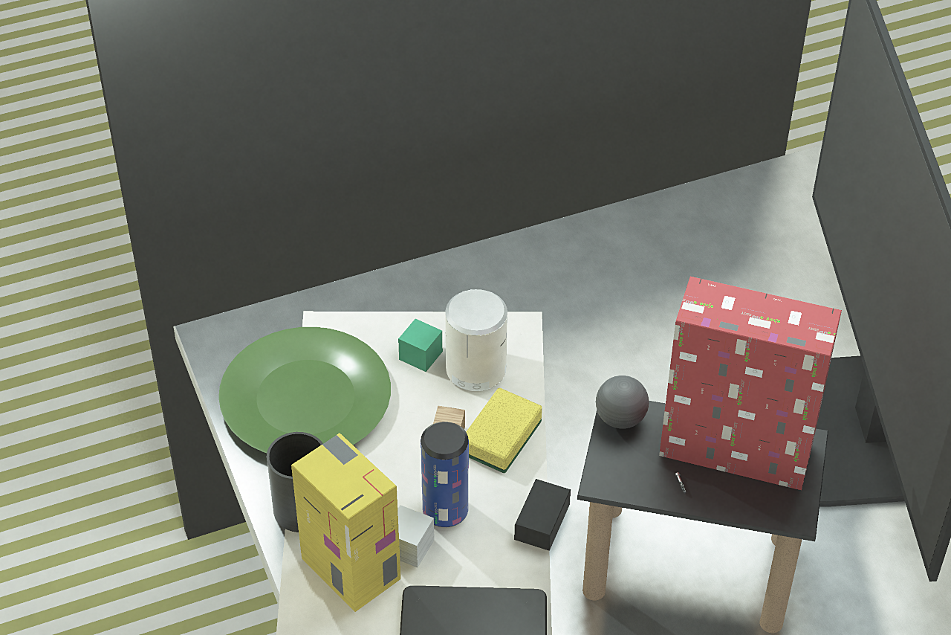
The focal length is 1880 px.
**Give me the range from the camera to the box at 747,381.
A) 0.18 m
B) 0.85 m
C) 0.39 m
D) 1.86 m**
D

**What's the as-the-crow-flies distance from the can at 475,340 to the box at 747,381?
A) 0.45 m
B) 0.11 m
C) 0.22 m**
A

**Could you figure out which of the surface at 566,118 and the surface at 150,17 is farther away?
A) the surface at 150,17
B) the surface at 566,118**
B

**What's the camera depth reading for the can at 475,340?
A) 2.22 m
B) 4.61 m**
A

